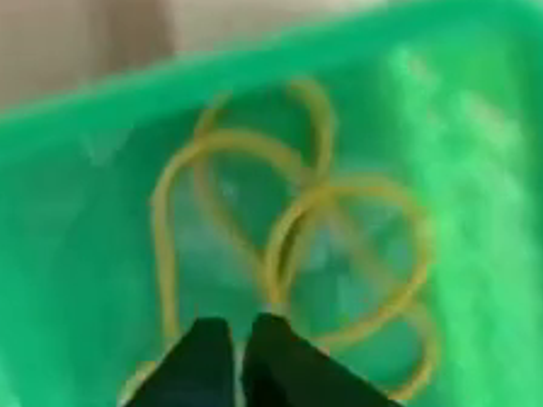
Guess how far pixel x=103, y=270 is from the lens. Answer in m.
0.144 meters
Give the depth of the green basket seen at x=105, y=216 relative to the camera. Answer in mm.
139 millimeters
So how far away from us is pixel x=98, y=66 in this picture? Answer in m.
0.131 meters
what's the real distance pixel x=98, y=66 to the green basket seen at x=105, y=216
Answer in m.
0.027 meters
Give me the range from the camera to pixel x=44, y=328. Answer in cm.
14.9 centimeters
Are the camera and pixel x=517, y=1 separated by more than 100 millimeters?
No
